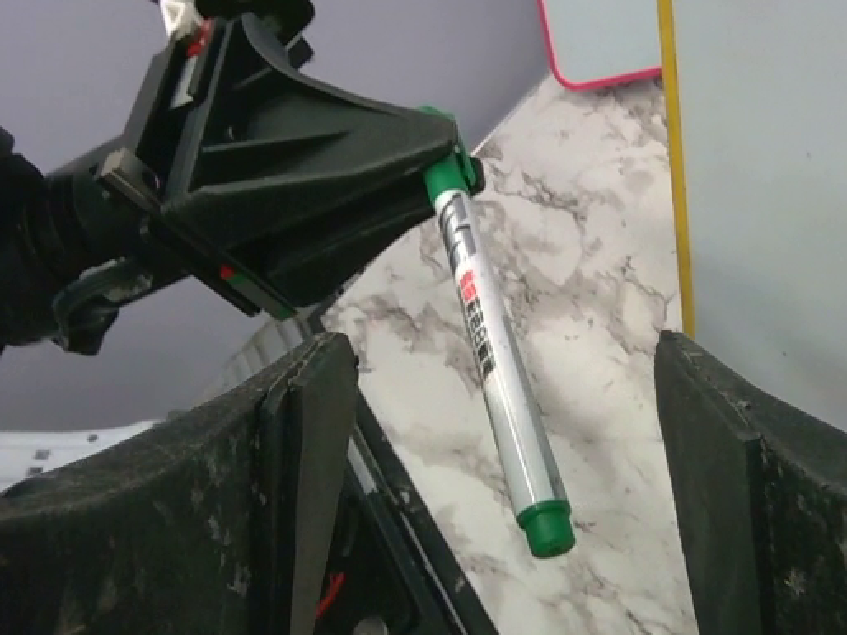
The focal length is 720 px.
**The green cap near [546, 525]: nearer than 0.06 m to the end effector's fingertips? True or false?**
true

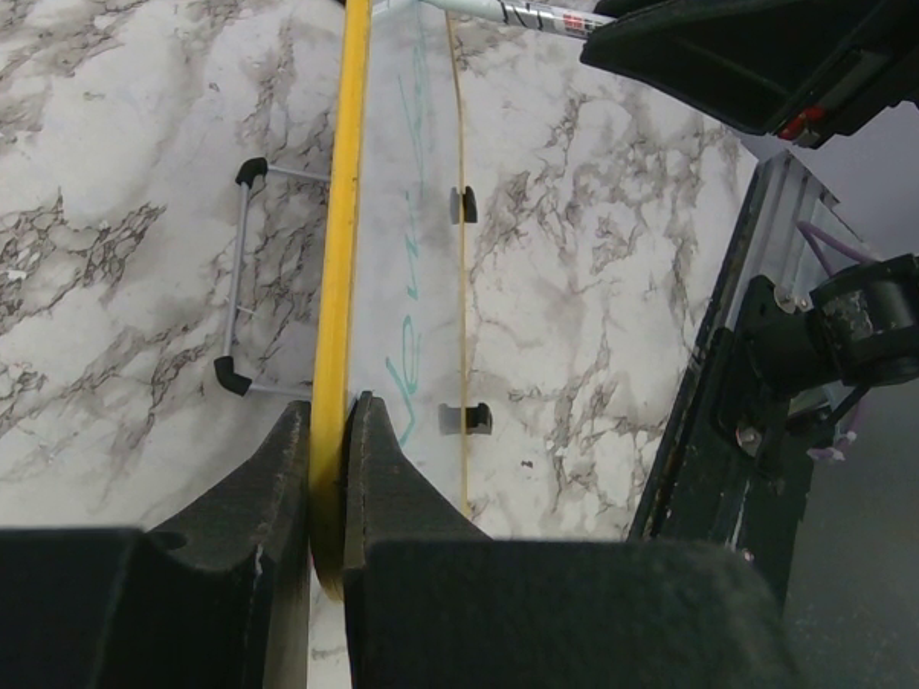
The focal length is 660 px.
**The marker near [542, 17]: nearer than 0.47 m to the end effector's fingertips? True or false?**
true

